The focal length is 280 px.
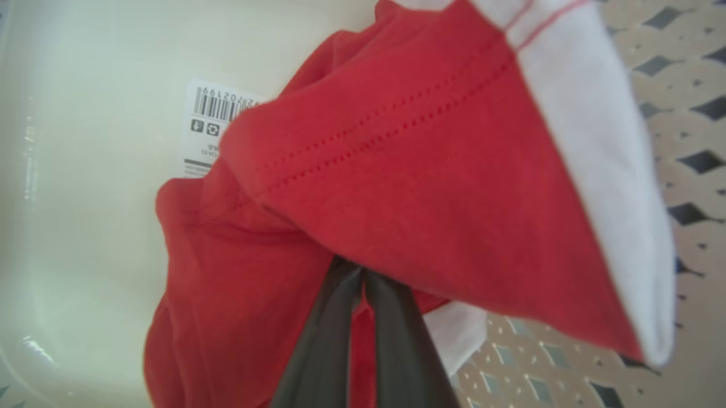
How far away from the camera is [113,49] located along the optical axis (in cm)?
11.1

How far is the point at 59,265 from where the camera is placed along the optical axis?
122 mm

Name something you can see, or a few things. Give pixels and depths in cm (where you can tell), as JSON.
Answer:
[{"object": "barcode label", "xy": [219, 122], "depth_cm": 12.5}, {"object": "red garment", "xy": [408, 187]}]

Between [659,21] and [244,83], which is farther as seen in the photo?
[244,83]

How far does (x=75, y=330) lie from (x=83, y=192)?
0.071 m

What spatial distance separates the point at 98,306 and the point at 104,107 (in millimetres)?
96

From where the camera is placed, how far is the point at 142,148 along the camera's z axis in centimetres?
12.3

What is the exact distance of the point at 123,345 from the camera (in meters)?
0.138

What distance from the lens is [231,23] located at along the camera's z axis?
0.396 ft

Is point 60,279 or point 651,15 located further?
point 60,279

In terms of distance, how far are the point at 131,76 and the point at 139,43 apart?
0.048 ft

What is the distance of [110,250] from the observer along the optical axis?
127 millimetres

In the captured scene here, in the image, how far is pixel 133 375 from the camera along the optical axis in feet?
0.465

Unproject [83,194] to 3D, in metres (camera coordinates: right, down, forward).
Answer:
(-0.128, -0.011, 0.120)

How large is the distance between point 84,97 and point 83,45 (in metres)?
0.021

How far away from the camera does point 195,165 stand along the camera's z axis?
127mm

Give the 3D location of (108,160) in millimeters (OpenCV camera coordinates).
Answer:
(-117, -26, 120)
